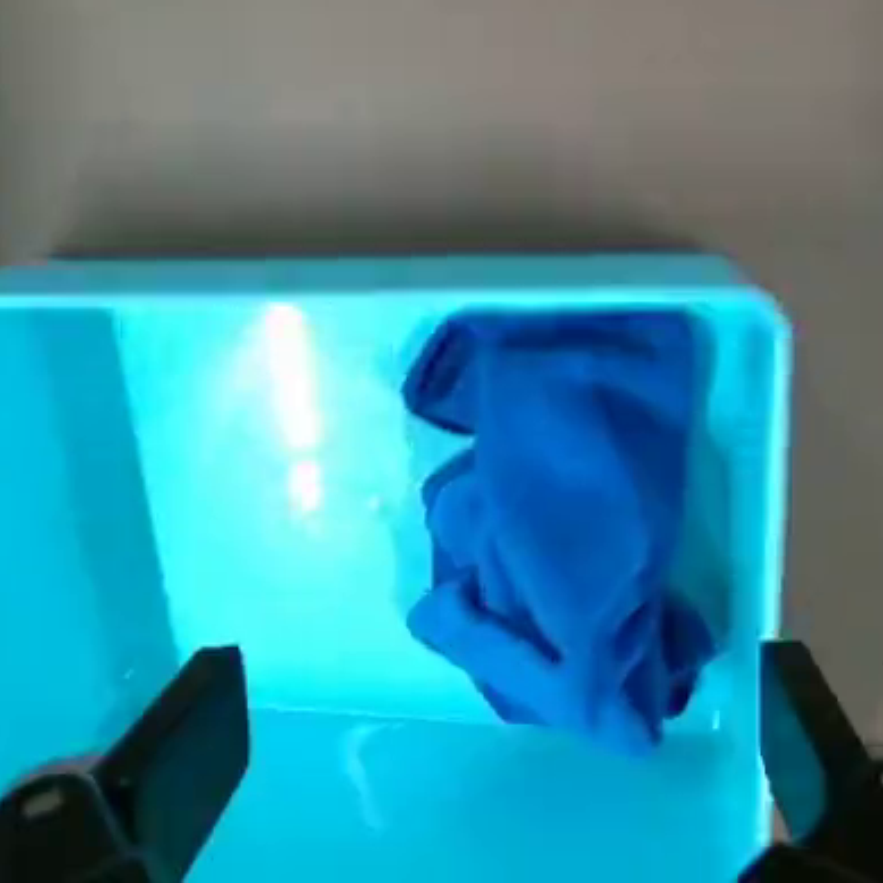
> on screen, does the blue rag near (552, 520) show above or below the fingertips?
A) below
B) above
B
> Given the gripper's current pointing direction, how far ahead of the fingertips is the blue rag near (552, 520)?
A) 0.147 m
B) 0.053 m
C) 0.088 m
A
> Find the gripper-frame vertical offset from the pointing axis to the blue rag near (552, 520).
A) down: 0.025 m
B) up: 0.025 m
A
